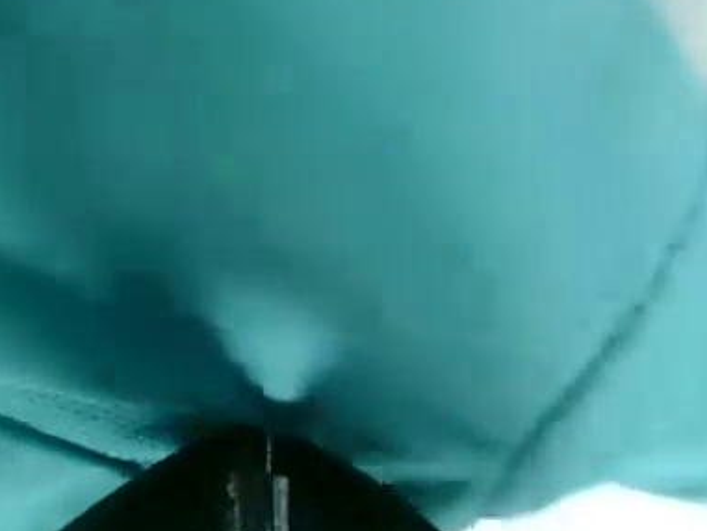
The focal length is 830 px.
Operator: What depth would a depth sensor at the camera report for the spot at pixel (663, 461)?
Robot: 109 millimeters from the camera.
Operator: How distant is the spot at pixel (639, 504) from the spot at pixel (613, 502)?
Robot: I get 3 millimeters.
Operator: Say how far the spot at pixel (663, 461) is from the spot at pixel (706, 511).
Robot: That's roughly 11 millimeters.
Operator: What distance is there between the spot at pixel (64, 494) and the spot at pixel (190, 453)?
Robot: The distance is about 32 millimeters.
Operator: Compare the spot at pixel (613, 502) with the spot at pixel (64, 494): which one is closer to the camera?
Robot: Should be the spot at pixel (613, 502).
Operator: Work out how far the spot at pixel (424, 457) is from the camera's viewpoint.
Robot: It's 121 millimeters away.
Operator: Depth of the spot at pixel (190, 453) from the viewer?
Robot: It's about 121 millimeters away.
